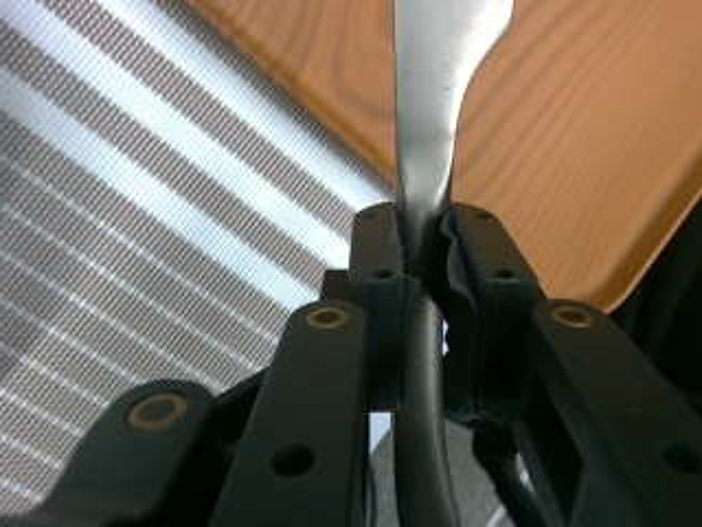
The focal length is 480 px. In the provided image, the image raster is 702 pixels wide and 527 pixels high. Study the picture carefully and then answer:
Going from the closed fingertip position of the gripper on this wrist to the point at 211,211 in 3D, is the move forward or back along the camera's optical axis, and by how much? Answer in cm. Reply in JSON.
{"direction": "forward", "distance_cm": 6.5}

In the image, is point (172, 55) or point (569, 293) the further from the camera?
point (569, 293)

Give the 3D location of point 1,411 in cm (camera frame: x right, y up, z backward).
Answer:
(-11.5, -4.9, -16.6)

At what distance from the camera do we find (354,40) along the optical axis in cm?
17.2

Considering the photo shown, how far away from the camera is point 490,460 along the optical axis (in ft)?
0.648

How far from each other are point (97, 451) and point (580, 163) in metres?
0.200

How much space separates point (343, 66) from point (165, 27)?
60 mm

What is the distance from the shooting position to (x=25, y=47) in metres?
0.155

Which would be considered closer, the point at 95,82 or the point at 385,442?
the point at 95,82

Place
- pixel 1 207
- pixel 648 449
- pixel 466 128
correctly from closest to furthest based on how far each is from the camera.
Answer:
pixel 648 449
pixel 1 207
pixel 466 128

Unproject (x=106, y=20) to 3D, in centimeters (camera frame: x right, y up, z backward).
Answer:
(-7.8, 7.8, -15.8)

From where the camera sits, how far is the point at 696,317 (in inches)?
9.05

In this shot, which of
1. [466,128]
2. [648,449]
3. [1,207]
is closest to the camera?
[648,449]

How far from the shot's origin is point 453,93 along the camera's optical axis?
0.299 feet

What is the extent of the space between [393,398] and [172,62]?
0.138 metres

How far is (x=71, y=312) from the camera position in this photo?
167mm

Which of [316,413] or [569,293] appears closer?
[316,413]

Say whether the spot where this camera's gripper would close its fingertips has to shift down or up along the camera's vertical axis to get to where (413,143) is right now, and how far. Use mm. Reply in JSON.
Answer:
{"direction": "up", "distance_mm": 19}

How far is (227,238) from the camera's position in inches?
6.85

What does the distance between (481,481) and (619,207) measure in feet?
0.445

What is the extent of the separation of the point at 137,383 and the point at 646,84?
239 mm

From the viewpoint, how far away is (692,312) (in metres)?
0.229

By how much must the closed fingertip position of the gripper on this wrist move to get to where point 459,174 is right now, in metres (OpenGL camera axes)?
(0.030, 0.031, -0.079)

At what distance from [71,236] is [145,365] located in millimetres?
50

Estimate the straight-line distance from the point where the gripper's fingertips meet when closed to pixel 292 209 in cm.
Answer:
7.9

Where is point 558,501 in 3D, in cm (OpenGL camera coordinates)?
(2.9, -3.3, -6.3)

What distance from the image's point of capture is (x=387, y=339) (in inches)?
3.20
